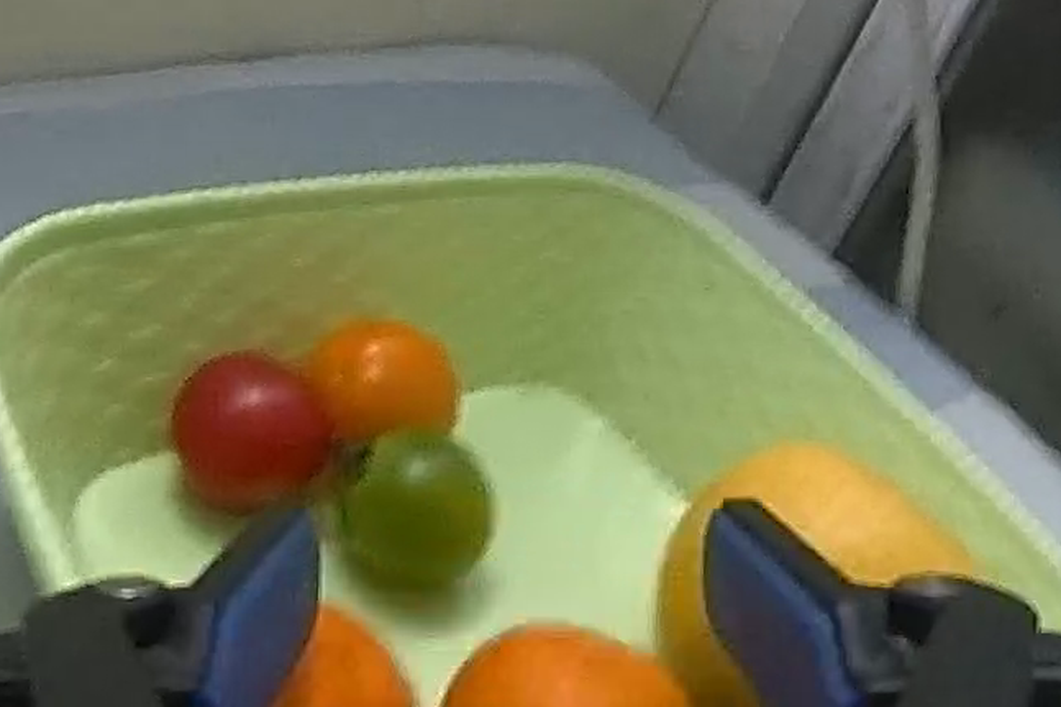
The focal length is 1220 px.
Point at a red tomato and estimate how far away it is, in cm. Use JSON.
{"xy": [246, 430], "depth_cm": 21.5}
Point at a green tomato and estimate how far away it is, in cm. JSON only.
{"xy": [415, 510], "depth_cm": 21.3}
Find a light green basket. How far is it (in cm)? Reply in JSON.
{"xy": [335, 204], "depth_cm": 24.1}
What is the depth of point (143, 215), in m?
0.214
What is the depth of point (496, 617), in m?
0.229
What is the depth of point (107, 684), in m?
0.082
